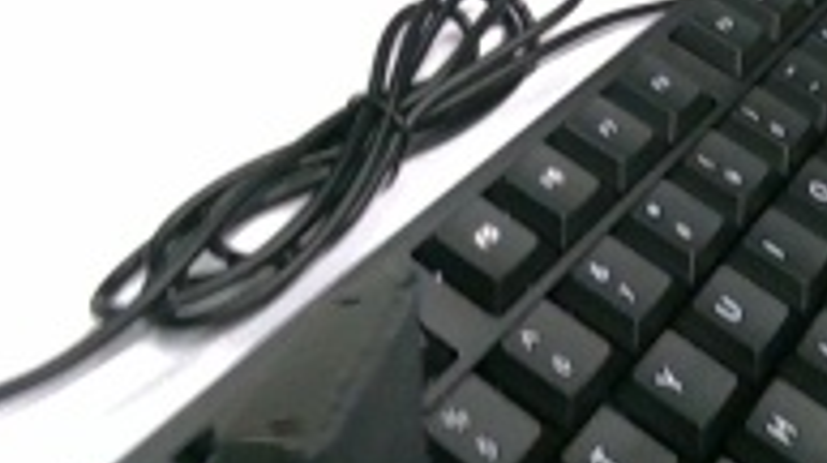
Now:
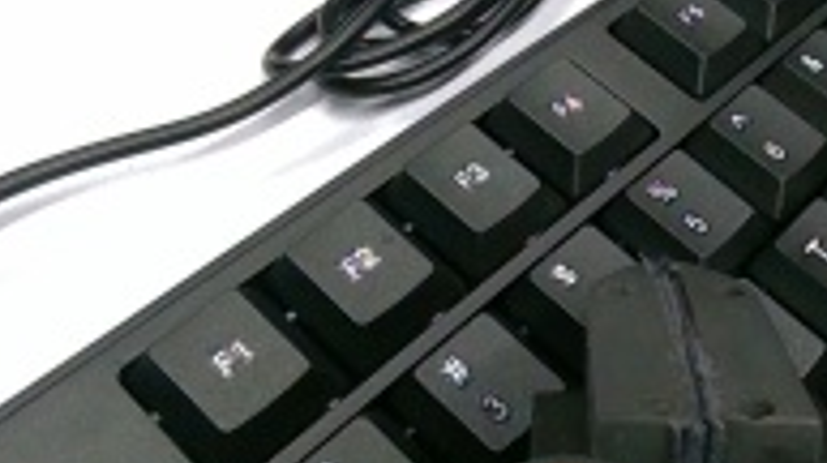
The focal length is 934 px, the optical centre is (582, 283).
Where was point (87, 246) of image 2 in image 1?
out of view
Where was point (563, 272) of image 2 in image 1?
out of view
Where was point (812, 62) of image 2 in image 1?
[599, 270]
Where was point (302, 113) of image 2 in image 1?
[131, 348]
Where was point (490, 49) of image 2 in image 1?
[315, 265]
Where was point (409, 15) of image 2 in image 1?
[236, 242]
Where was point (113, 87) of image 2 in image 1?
out of view
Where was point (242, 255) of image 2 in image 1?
out of view
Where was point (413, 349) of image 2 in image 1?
out of view
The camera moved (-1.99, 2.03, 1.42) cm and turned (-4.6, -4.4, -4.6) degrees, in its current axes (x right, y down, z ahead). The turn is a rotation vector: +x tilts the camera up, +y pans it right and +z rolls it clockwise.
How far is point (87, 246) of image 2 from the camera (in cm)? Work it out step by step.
Match in image 1: out of view, so can't triangulate
Depth ≈ 13.2 cm
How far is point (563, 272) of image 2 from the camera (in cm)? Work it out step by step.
Match in image 1: out of view, so can't triangulate
Depth ≈ 11.7 cm
